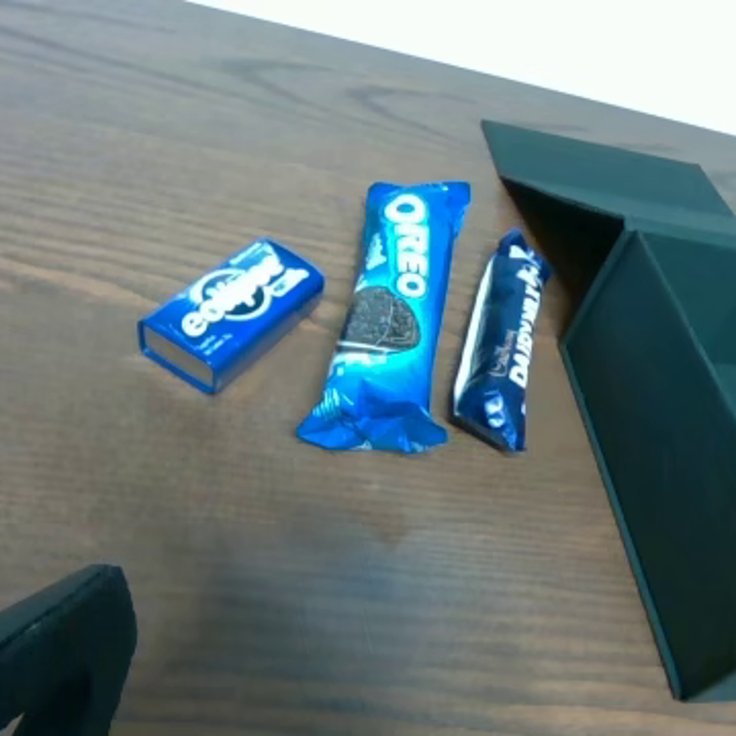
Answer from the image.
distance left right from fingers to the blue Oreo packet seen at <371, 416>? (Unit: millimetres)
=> 23 millimeters left
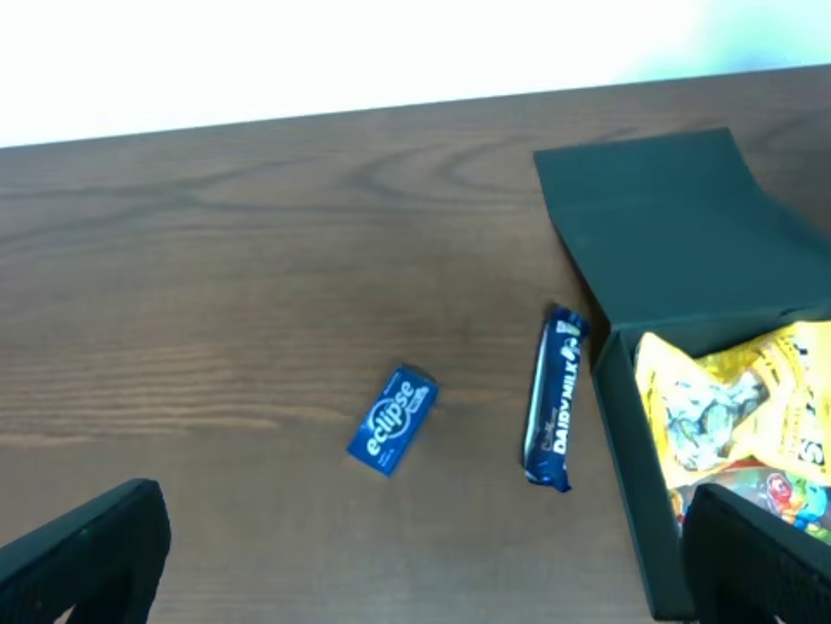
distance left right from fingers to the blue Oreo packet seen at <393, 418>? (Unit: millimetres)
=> 20 millimeters left
